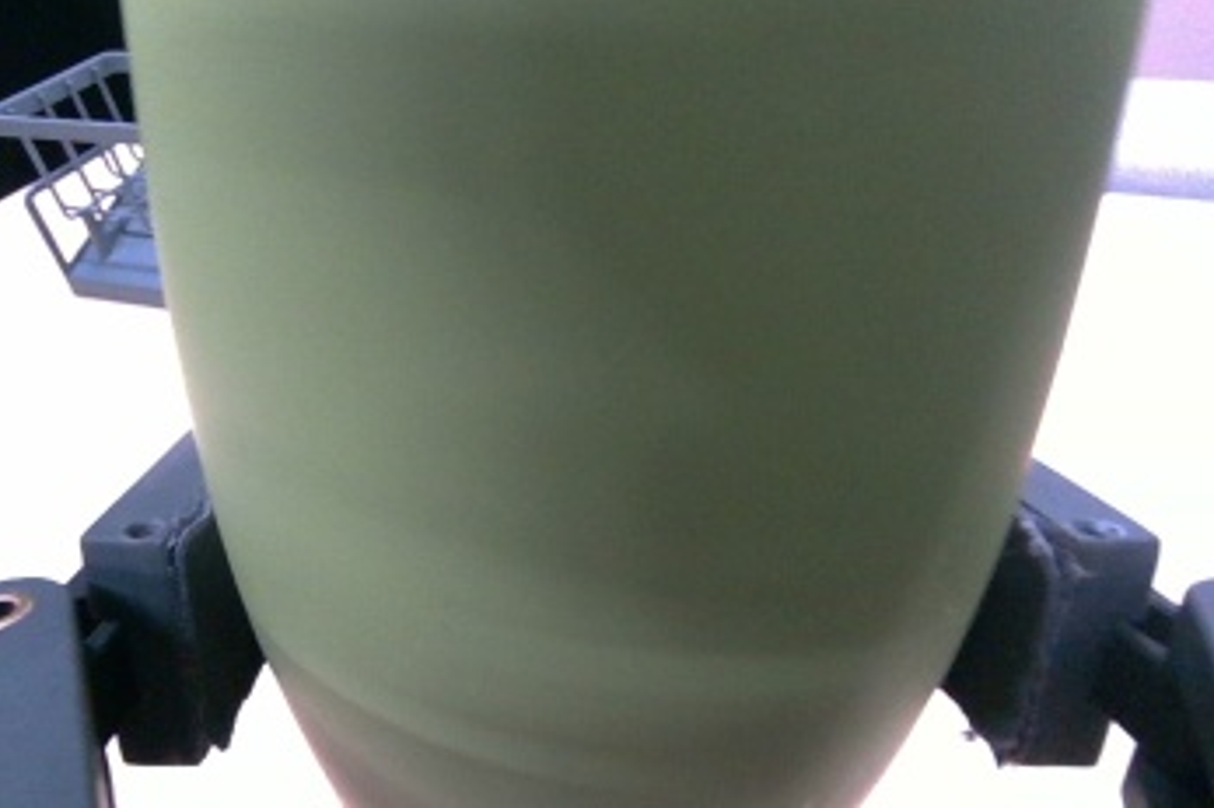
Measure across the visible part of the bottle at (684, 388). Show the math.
True size ≈ 6.4 cm
Edges: (187, 388), (1047, 388)
Size in the image = 1047 − 187 = 860 px
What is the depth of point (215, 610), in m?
0.07
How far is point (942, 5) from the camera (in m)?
0.04
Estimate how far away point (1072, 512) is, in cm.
7.2
